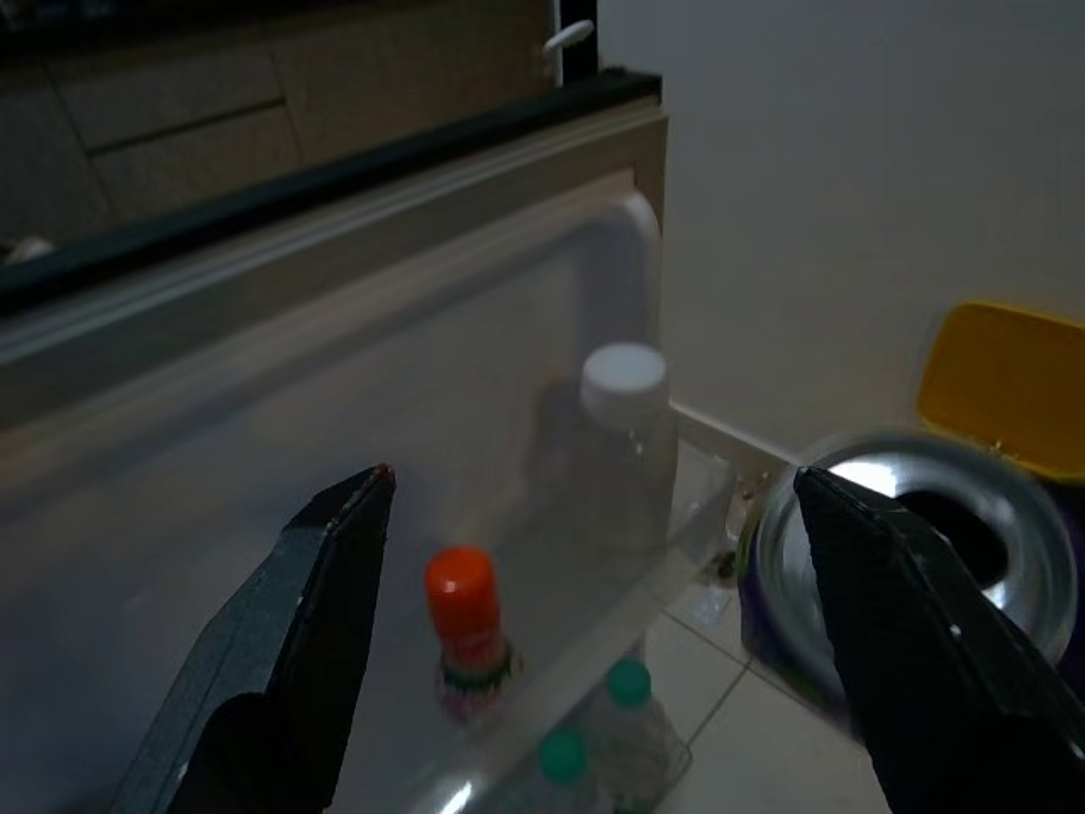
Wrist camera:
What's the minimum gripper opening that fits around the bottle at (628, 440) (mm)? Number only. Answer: 46
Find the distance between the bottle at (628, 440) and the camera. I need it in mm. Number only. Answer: 299
